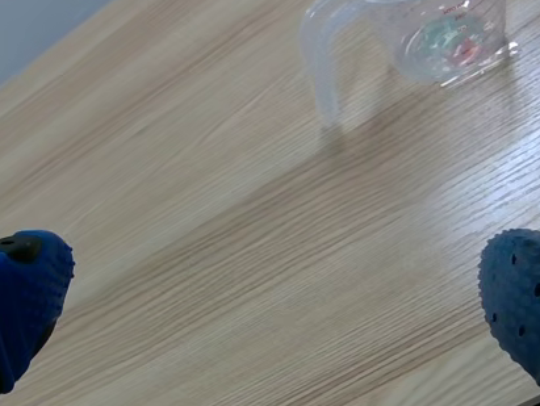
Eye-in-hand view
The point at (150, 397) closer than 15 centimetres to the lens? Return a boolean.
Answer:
false
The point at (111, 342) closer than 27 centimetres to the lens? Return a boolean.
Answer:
false
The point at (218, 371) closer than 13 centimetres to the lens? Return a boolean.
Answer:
false
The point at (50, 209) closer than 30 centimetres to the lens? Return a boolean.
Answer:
false
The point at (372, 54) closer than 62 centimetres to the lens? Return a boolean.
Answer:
true
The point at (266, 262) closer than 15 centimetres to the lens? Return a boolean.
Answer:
false
